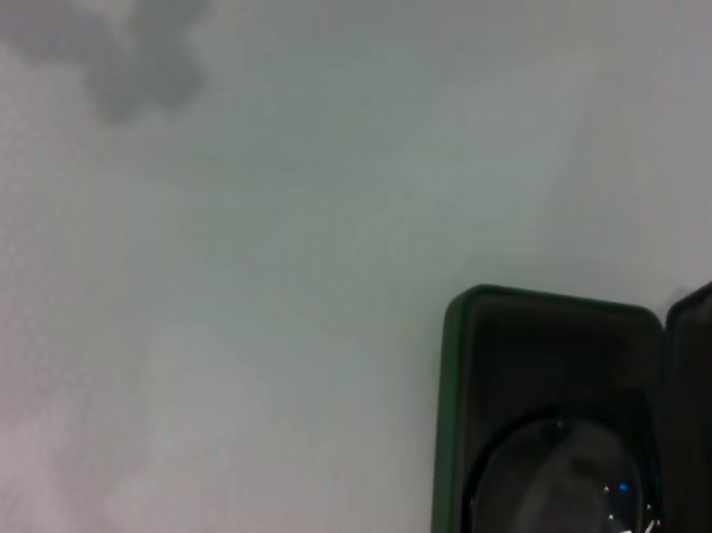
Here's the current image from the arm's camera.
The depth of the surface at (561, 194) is 272mm.
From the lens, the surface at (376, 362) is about 244mm away.
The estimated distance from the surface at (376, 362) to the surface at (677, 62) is 166mm.
